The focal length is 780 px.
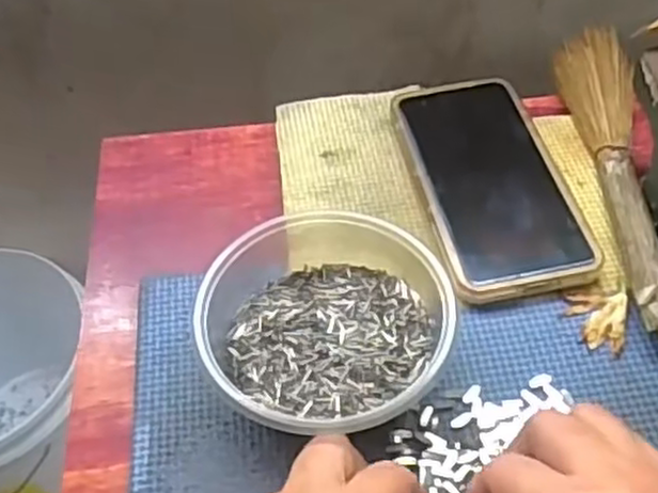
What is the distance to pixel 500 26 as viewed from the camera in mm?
637

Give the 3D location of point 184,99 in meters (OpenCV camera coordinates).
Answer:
(-0.129, -0.131, 0.696)

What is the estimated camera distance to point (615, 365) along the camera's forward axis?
375 millimetres

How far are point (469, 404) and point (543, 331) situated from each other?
5.8cm

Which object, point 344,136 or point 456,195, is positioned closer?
point 456,195

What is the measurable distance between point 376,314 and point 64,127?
0.500 m

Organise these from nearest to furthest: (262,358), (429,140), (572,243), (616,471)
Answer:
(616,471), (262,358), (572,243), (429,140)

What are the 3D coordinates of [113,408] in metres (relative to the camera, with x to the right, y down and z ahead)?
(-0.106, 0.079, 0.382)

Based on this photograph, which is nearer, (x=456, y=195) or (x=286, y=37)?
(x=456, y=195)

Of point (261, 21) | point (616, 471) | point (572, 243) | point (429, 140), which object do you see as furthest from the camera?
point (261, 21)

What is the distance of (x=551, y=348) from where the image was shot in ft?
1.253

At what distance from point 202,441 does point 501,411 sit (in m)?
0.138

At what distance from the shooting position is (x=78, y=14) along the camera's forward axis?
25.55 inches

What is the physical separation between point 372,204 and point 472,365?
0.384 feet

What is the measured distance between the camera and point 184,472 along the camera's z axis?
351 millimetres

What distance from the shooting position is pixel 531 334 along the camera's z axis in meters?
0.388

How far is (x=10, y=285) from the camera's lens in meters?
1.098

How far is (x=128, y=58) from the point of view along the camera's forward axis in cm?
67.3

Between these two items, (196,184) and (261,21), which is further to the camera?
(261,21)

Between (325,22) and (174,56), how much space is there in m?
0.130

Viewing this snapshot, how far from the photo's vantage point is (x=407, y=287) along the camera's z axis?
0.376 meters

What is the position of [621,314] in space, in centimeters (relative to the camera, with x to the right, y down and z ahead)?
(14.3, 3.3, 38.5)

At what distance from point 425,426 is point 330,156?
0.606 ft
